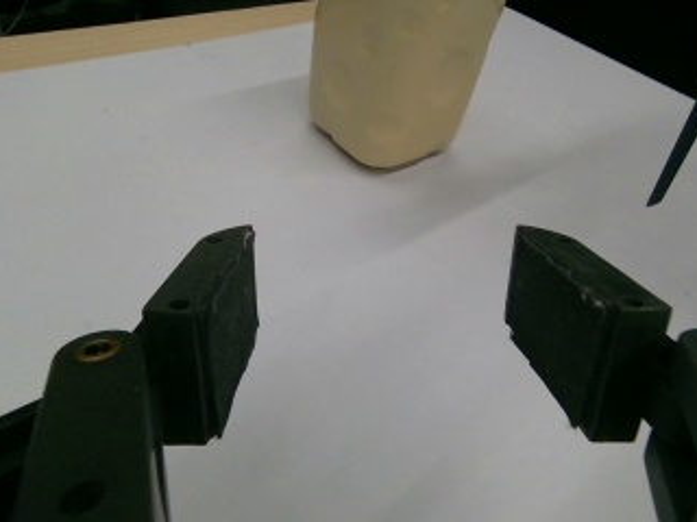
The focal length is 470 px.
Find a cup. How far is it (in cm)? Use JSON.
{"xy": [397, 75], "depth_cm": 24.8}
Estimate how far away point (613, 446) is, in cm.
19.7
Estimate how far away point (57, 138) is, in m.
0.275
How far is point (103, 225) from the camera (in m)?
0.235
